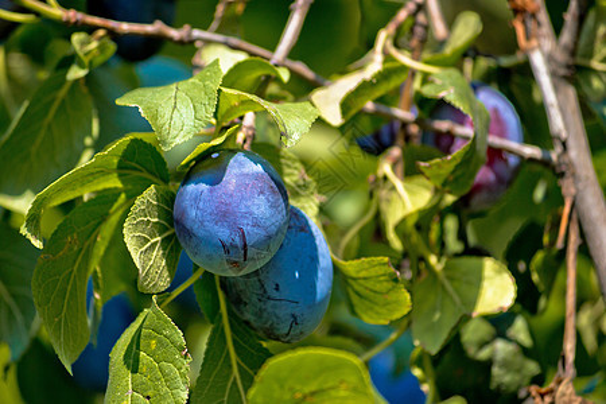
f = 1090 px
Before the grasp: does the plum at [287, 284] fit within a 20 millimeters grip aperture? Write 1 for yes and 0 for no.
0
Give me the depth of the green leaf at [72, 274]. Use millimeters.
About 357 millimeters.
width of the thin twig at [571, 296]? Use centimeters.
About 0.3 centimeters.
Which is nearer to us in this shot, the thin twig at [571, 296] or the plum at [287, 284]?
The plum.
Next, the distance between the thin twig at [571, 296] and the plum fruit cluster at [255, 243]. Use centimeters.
About 14.7 centimeters.
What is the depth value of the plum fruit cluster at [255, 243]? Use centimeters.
About 32.1 centimeters.
